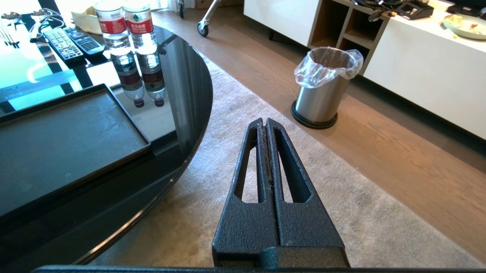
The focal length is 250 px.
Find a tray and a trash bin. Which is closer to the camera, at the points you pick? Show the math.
Tray: at (70, 137), depth ≈ 44.0 cm
Trash bin: at (316, 106), depth ≈ 111.3 cm
Depths: 44.0 < 111.3
Closer to the camera: tray
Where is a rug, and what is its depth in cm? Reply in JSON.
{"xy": [390, 239], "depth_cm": 85.1}
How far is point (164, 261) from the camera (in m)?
0.751
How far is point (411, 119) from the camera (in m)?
1.262
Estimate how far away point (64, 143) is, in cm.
43.0
